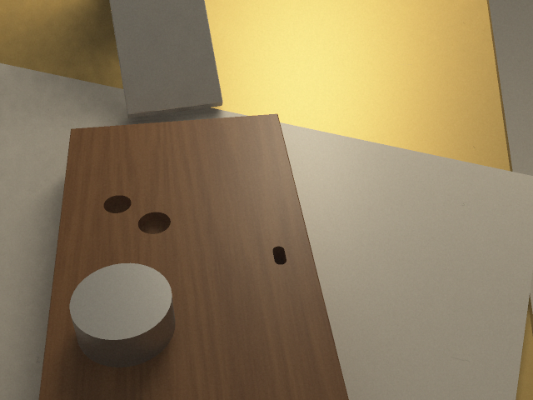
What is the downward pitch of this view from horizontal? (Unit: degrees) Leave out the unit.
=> 41
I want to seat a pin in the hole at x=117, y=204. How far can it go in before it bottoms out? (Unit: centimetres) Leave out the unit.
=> 0.6
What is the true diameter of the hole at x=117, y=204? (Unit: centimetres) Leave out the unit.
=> 1.3
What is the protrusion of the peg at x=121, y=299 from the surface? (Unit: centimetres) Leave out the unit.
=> 1.6
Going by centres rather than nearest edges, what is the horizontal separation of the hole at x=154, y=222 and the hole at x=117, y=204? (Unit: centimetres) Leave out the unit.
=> 2.3
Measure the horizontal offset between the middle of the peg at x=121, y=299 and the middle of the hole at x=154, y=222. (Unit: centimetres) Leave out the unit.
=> 6.1
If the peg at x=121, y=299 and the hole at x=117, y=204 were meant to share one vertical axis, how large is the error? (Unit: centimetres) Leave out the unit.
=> 7.5
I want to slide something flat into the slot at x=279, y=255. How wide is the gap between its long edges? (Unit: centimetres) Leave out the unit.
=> 0.5
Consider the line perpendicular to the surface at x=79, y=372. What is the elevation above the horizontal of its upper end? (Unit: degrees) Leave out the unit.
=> 90
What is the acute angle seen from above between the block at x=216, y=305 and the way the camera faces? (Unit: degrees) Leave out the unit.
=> 7
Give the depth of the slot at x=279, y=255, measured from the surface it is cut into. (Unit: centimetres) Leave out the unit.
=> 0.8
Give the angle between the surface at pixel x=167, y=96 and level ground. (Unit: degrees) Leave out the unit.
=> 39
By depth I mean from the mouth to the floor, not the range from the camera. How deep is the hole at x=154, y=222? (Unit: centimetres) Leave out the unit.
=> 0.5
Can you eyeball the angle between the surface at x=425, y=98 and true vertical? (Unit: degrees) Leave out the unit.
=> 90
